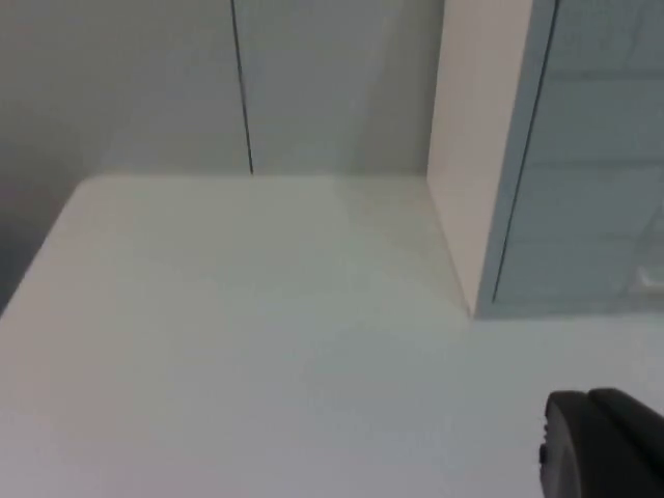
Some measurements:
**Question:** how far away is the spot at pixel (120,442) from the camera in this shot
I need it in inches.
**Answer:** Somewhere near 19.8 inches.

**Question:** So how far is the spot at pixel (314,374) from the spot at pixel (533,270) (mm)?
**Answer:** Roughly 216 millimetres in a straight line.

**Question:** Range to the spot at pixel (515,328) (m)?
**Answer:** Its depth is about 0.606 metres.

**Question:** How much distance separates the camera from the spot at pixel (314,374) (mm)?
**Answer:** I'd say 560 millimetres.

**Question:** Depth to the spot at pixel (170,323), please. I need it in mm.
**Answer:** It's roughly 609 millimetres from the lens.

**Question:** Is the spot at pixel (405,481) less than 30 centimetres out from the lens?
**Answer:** No.

